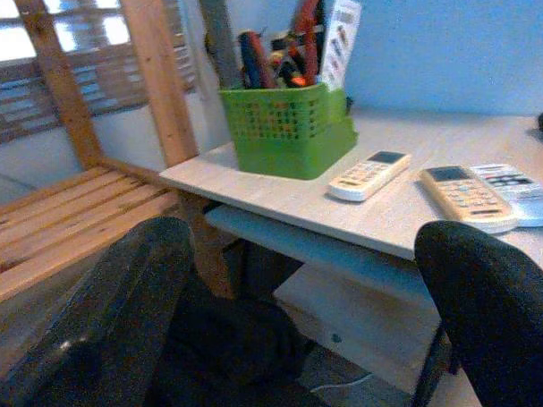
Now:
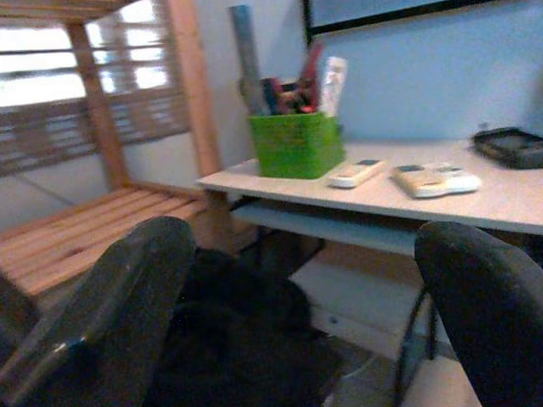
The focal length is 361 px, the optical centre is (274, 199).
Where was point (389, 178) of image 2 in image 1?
[418, 184]
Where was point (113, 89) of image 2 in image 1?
[74, 45]
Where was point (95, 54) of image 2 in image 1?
[45, 0]
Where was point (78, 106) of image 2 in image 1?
[29, 69]
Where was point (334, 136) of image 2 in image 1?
[339, 116]
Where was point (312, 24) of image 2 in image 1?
out of view
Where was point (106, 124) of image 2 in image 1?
[67, 91]
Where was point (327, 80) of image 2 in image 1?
[332, 35]
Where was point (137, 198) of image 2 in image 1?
[105, 183]
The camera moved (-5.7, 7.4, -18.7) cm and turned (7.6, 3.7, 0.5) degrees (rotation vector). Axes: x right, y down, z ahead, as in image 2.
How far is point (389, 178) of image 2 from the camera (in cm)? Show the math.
In image 1: (418, 184)
Lens distortion: small
Without the rotation = (418, 184) rotated by (-7.6, -3.7, -0.5) degrees = (392, 231)
Parallax in y = 231 - 178 = 53 px
Pixels from centre = 231 - 199 = 32 px
Depth = (focal length * move down - pixels from centre * move ahead) / parallax = (361 * 7.4 - 32 * (-18.7)) / 53 = (2671.4 - (-598.4)) / 53 = 3269.8 / 53 = 61.7 cm
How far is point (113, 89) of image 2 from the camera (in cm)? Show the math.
In image 1: (74, 45)
Lens distortion: small
Without the rotation = (74, 45) rotated by (-7.6, -3.7, -0.5) degrees = (52, 96)
Parallax in x = 52 - 113 = -61 px
Pixels from centre = 52 - 274 = -222 px
Depth = (focal length * move right - pixels from centre * move ahead) / parallax = (361 * (-5.7) - (-222) * (-18.7)) / (-61) = (-2057.7 - 4151.4) / (-61) = -6209.1 / (-61) = 101.8 cm
